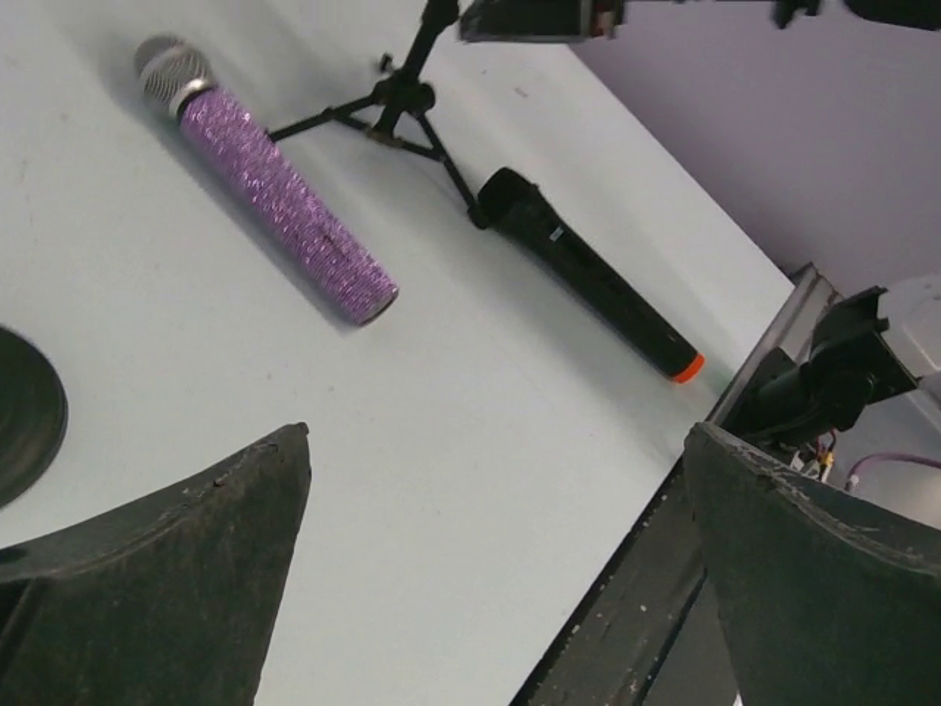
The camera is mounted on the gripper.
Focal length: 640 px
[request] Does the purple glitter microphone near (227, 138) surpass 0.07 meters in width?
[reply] No
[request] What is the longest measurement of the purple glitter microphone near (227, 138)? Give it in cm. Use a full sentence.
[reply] The overall length of the purple glitter microphone near (227, 138) works out to 23.7 centimeters.
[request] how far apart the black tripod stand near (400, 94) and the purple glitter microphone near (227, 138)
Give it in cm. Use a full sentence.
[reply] The straight-line distance between the black tripod stand near (400, 94) and the purple glitter microphone near (227, 138) is 13.6 centimeters.
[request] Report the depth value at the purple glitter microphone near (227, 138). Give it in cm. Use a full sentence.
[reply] From the lens, the purple glitter microphone near (227, 138) is about 41.5 centimeters away.
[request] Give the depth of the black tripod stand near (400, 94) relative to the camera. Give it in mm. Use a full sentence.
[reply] The z-distance from the camera to the black tripod stand near (400, 94) is 482 millimeters.
